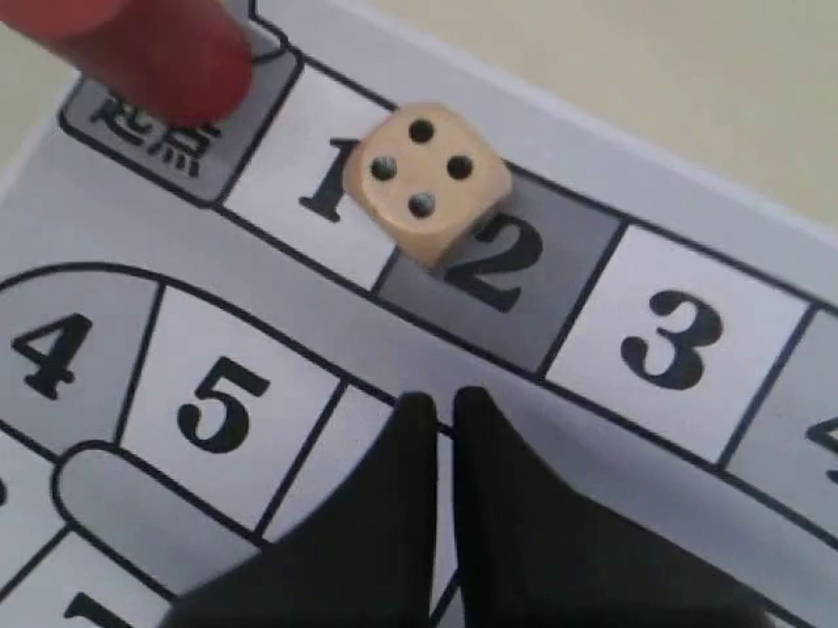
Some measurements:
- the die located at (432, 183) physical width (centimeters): 3
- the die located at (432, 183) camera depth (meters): 0.14
